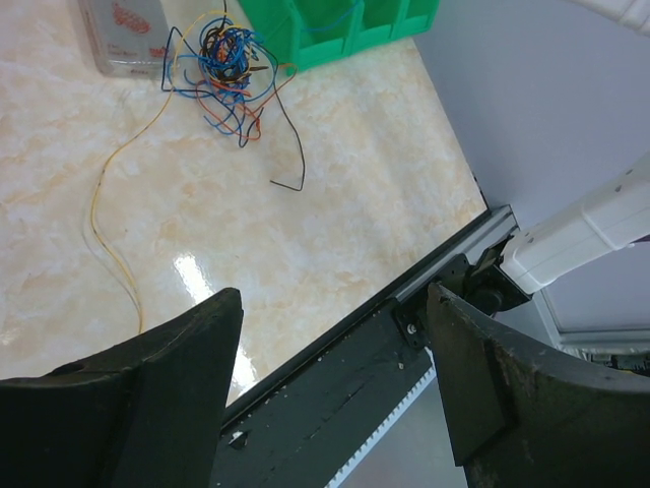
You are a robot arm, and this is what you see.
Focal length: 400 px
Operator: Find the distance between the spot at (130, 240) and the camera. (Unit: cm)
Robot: 36.0 centimetres
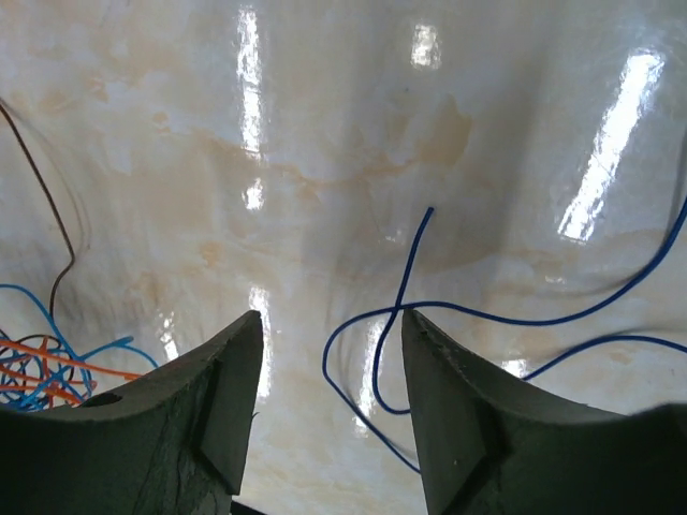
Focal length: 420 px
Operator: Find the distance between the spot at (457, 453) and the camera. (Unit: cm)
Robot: 8.4 centimetres
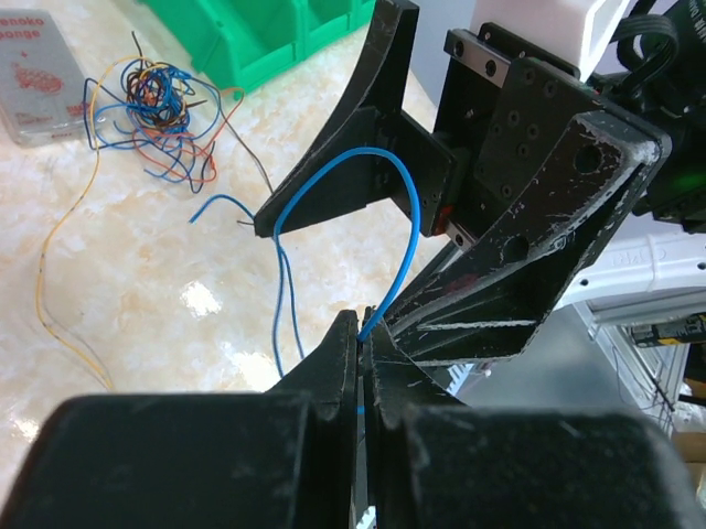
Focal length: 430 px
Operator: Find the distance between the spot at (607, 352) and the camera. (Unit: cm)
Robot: 79.8 centimetres
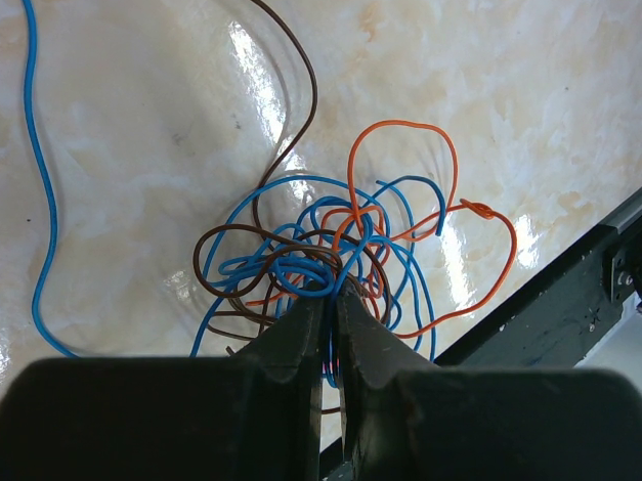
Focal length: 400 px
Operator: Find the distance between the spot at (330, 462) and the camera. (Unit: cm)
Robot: 24.7 centimetres
